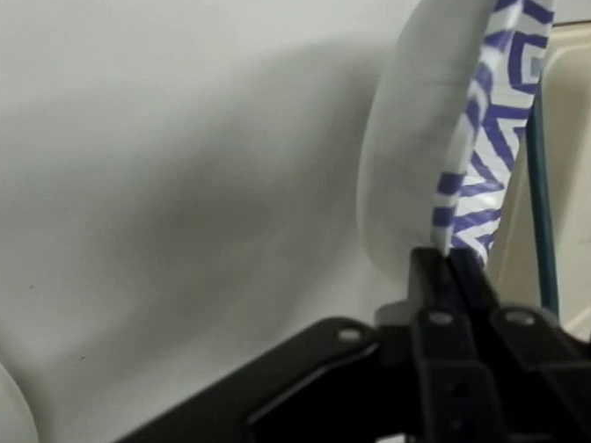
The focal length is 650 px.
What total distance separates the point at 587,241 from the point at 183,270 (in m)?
0.250

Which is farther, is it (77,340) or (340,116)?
(340,116)

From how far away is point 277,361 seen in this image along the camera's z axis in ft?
0.365

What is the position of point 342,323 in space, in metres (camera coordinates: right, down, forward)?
(0.009, 0.019, 0.121)

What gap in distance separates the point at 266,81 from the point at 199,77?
34mm

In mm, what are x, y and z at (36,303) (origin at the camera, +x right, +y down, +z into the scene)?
(-97, 31, 247)

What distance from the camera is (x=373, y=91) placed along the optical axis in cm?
31.9

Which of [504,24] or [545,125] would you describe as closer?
[504,24]

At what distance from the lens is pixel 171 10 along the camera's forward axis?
0.236 metres

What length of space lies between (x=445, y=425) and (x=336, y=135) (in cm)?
23.7

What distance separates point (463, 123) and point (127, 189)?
14.4cm

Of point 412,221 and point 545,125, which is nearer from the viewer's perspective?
point 412,221

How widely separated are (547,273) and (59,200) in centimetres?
22.1

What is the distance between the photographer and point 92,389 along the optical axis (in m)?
0.281

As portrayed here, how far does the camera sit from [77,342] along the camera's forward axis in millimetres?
266

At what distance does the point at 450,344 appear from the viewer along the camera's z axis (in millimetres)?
116

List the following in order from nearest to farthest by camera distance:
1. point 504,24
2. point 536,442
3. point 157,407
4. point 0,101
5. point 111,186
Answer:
point 536,442, point 504,24, point 0,101, point 111,186, point 157,407

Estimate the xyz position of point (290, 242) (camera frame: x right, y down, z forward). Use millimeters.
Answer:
(-2, 10, 324)

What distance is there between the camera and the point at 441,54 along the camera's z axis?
164 millimetres

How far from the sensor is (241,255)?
1.000 ft

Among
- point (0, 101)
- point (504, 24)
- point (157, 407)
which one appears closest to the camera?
point (504, 24)

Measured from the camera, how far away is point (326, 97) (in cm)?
30.1

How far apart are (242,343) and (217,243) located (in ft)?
0.216
